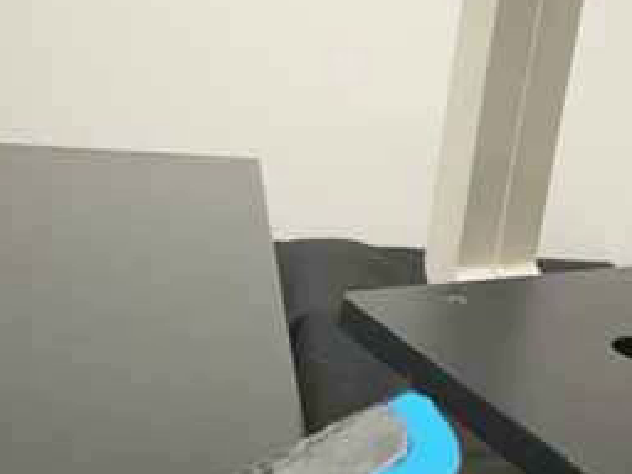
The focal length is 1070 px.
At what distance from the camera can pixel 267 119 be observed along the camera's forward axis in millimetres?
1021

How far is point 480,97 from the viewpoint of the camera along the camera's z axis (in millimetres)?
402

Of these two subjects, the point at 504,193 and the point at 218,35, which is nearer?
the point at 504,193

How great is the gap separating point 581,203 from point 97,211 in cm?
66.3

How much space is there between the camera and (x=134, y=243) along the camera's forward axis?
470mm

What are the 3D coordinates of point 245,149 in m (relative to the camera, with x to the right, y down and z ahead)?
(-0.068, -0.084, 1.030)

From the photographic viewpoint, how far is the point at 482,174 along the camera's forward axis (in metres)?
0.412

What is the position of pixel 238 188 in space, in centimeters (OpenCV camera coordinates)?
(-4.2, -2.6, 57.6)

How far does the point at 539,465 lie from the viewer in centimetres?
27.1

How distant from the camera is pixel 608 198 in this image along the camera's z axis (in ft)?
3.493

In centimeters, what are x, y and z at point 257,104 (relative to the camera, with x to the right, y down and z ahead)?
(-5.5, -12.4, 101.6)

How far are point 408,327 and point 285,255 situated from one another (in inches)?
23.74

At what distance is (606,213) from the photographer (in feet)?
3.509

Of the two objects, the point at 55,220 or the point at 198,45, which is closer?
the point at 55,220

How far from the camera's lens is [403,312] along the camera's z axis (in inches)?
13.68

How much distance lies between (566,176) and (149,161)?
1.820 ft

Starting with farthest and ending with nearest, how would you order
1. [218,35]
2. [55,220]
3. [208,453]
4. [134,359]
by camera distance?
1. [218,35]
2. [55,220]
3. [134,359]
4. [208,453]

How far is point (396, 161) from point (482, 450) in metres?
0.673

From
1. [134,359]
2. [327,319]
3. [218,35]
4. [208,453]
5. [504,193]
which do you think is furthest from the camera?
[218,35]

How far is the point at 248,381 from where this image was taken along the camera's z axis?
34.4cm

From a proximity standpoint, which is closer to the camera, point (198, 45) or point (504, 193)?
point (504, 193)

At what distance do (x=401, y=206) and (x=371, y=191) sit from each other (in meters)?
0.033

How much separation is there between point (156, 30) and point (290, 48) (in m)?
0.123
